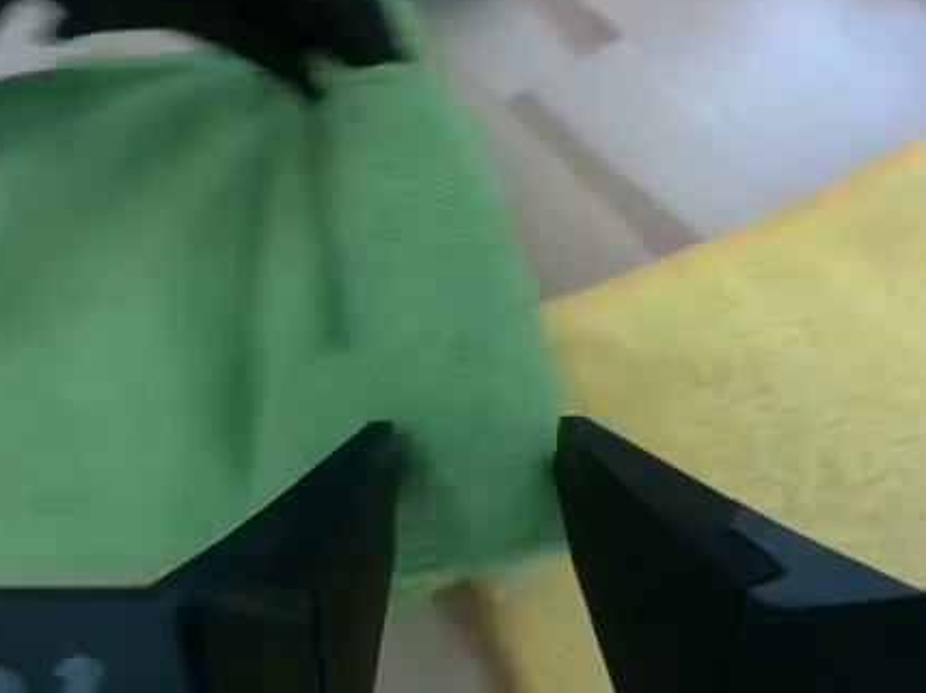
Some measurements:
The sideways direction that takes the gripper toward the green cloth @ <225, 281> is left.
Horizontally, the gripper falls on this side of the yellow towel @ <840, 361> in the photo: left
